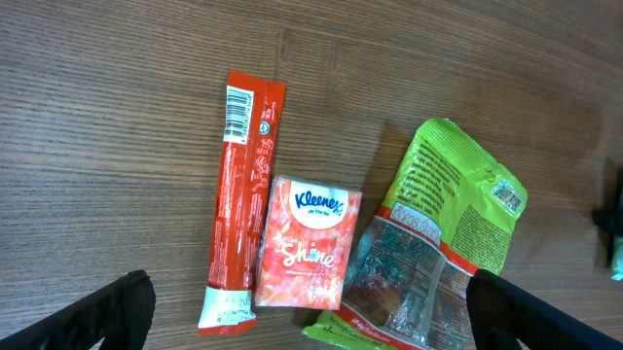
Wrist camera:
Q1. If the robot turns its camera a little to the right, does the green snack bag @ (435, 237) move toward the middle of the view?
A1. yes

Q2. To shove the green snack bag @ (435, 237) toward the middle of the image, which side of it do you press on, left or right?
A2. right

